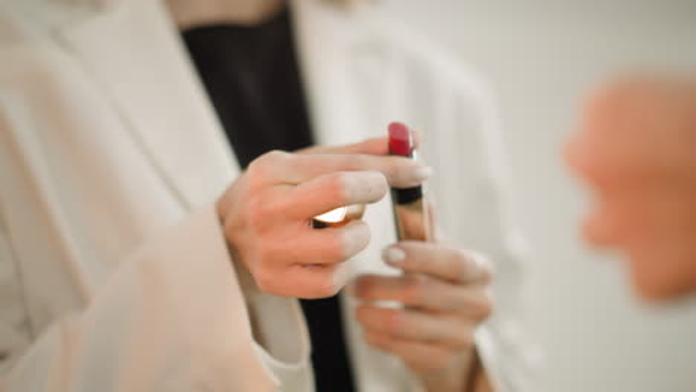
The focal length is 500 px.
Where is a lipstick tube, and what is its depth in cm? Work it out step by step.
Location: (408, 196)
Opposite edges: (396, 122), (415, 239)
Size in pixels = sqrt((415 - 396)^2 + (239 - 122)^2) = 119 px
True size: about 6.2 cm
Distance from the camera = focal length * true size / size in pixels = 500 * 6.2 / 119 = 26.1 cm
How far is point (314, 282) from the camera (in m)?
0.234
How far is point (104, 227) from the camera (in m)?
0.339
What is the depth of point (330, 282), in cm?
23.5
